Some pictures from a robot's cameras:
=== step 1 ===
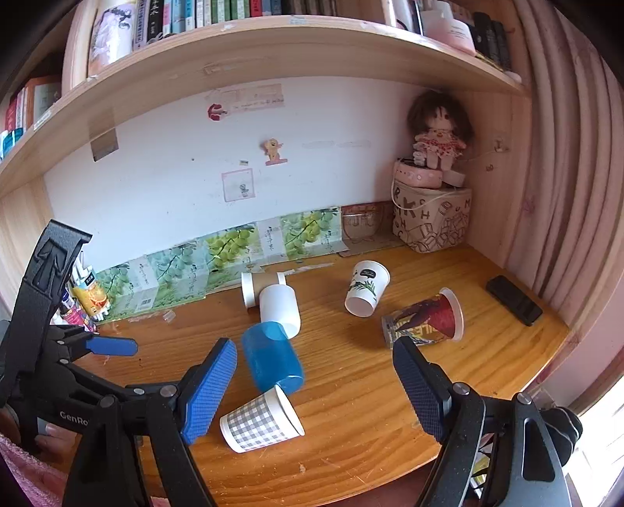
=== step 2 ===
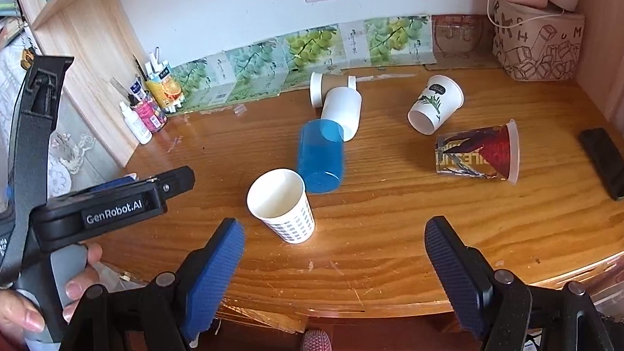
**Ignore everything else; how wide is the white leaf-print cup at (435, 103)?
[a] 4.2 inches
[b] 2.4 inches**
b

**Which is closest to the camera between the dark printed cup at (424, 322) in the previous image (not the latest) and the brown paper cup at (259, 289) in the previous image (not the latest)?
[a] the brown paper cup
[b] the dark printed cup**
b

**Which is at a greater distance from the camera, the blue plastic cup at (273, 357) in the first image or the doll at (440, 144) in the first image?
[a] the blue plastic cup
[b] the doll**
b

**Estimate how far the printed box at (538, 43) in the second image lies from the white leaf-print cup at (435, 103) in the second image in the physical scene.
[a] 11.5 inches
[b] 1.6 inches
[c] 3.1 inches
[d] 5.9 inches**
a

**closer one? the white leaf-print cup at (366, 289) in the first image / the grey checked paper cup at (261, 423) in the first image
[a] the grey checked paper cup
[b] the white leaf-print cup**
a

